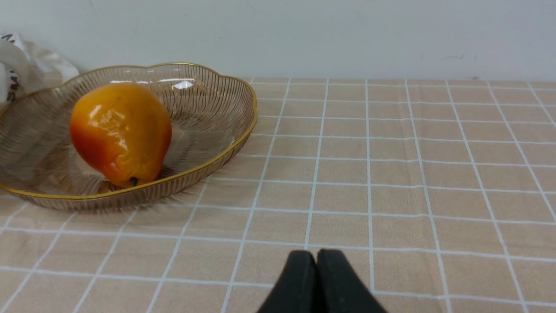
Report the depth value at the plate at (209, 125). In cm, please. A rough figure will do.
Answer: 50 cm
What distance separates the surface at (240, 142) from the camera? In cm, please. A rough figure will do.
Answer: 41 cm
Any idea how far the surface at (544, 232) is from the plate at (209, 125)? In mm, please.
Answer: 329 mm
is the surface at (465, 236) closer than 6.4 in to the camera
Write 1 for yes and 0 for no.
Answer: 0
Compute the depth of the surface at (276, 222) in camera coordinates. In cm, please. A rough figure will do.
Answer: 37 cm
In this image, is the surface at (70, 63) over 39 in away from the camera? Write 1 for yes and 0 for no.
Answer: 0
